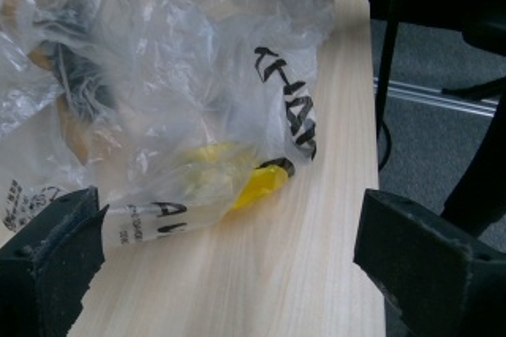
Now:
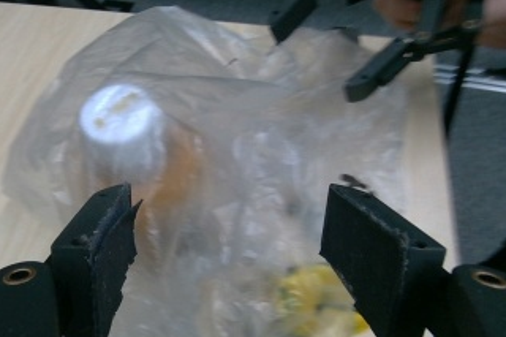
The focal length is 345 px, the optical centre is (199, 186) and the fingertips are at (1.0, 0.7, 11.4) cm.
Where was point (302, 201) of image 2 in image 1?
[226, 99]
